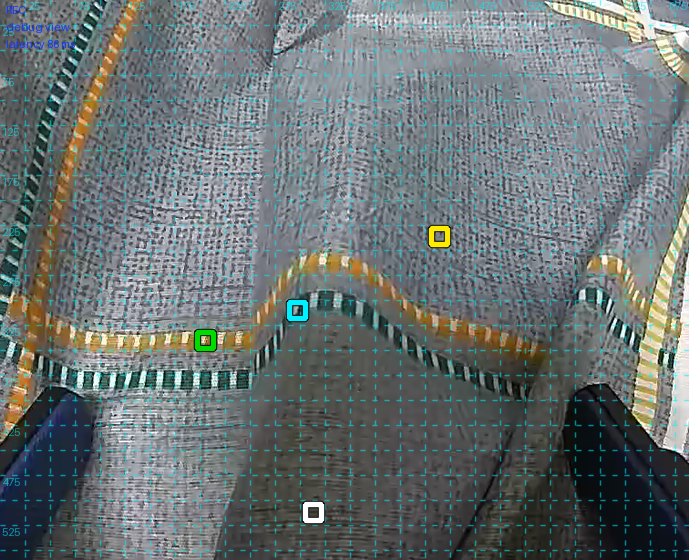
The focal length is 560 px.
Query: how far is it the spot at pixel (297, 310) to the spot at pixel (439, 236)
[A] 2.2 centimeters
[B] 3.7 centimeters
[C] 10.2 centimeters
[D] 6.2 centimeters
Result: B
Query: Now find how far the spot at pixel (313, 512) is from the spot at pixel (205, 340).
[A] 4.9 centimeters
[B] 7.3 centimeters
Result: A
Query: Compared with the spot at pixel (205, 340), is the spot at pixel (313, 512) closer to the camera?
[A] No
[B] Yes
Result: B
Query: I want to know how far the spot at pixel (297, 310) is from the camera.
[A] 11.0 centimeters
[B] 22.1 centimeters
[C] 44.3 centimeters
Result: A
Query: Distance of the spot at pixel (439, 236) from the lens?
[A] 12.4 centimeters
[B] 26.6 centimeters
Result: A
